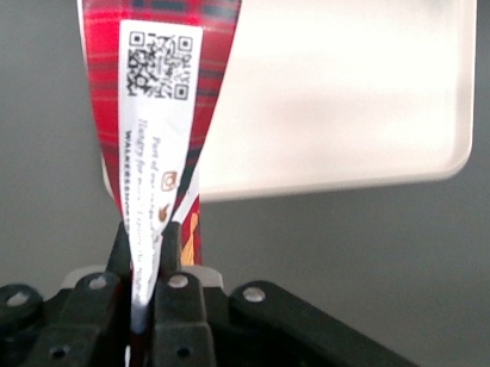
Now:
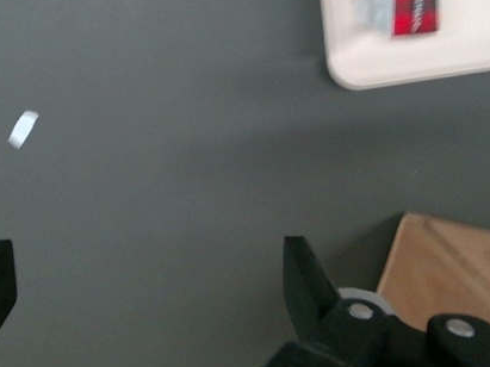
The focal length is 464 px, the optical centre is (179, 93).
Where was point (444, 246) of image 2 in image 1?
out of view
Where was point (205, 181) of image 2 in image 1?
out of view
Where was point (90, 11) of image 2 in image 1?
out of view
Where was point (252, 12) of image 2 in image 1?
[28, 111]
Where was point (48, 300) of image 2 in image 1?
out of view
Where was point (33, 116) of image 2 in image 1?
out of view
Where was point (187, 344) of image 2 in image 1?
out of view
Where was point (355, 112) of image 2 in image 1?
hidden
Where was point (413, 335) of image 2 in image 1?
on the gripper
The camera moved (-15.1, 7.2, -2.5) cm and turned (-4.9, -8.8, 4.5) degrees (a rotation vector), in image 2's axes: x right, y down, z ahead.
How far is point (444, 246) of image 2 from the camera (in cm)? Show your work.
Match in image 1: out of view, so can't triangulate
Depth by eye ≈ 44.8 cm
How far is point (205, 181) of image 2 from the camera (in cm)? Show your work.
Match in image 1: out of view, so can't triangulate
Depth by eye ≈ 52.4 cm
